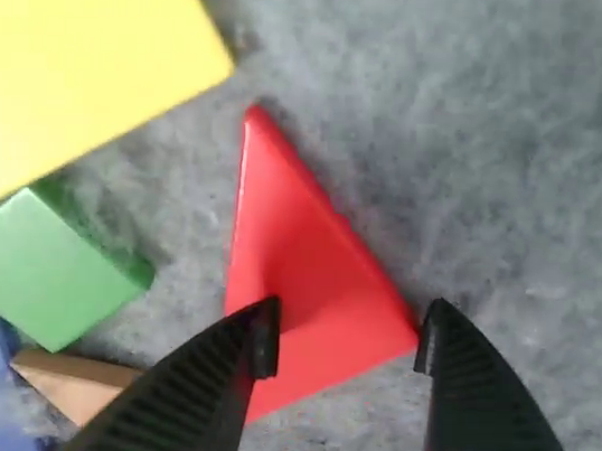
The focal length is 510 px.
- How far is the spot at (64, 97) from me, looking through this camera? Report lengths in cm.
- The spot at (64, 97) is at a depth of 8.8cm.
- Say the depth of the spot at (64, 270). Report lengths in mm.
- The depth of the spot at (64, 270) is 113mm.
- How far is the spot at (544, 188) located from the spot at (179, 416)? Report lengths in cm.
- The actual distance between the spot at (544, 188) and the spot at (179, 416) is close to 7.9cm.
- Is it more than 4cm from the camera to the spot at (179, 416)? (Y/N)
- Y
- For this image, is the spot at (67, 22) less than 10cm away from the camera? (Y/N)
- Y
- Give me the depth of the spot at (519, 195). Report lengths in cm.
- The z-distance from the camera to the spot at (519, 195) is 9.9cm.
